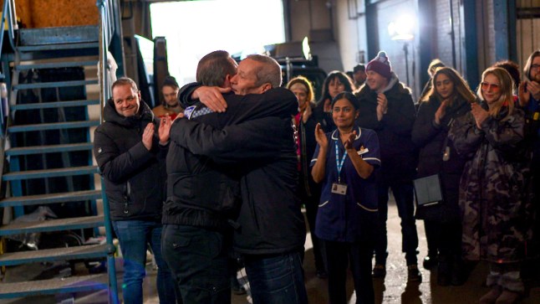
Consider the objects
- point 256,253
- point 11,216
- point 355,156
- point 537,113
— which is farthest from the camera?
point 11,216

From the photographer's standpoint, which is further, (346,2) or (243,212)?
(346,2)

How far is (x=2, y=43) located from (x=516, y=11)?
627cm

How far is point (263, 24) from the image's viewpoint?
1936cm

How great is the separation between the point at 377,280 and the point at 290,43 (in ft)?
23.7

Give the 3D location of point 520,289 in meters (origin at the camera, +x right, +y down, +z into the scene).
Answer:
(1.99, 1.09, 5.76)

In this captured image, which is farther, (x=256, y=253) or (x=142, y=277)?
(x=142, y=277)

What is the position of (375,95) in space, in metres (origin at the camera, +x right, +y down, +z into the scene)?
(1.03, -0.56, 7.07)

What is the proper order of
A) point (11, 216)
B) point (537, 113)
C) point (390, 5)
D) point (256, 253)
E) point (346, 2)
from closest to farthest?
point (256, 253) → point (537, 113) → point (11, 216) → point (390, 5) → point (346, 2)

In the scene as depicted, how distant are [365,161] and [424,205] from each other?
4.41 ft

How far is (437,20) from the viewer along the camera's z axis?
492 inches

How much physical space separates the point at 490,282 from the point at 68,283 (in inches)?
143

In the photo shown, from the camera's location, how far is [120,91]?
17.4 feet

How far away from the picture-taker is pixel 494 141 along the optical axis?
18.3 ft

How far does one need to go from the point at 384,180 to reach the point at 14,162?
452cm

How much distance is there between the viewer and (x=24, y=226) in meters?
6.93

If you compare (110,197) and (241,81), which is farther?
(110,197)

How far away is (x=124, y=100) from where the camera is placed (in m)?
5.29

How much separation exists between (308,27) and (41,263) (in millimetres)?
12483

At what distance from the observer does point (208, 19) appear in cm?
1917

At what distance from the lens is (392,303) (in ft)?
19.9

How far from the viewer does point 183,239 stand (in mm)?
3537

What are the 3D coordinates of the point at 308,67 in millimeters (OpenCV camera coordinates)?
(599, -1330, 11383)
